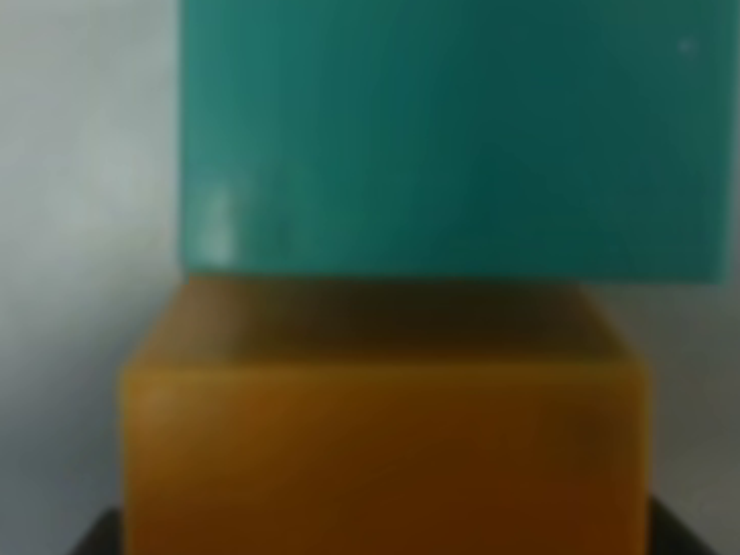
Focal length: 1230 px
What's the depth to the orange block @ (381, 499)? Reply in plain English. That's 101 mm.
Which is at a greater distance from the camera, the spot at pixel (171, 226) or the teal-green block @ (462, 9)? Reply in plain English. Farther: the spot at pixel (171, 226)
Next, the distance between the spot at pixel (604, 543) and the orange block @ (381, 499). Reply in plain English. Around 19 mm, point to point.
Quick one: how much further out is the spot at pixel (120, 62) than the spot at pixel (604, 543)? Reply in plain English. Estimated 24 mm.
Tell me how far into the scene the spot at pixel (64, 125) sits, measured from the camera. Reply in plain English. I'd estimate 127 mm.
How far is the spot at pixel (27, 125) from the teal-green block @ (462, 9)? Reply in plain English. Looks like 54 mm.
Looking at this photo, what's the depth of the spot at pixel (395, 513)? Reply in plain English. I'd estimate 101 mm.
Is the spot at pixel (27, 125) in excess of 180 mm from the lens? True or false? false
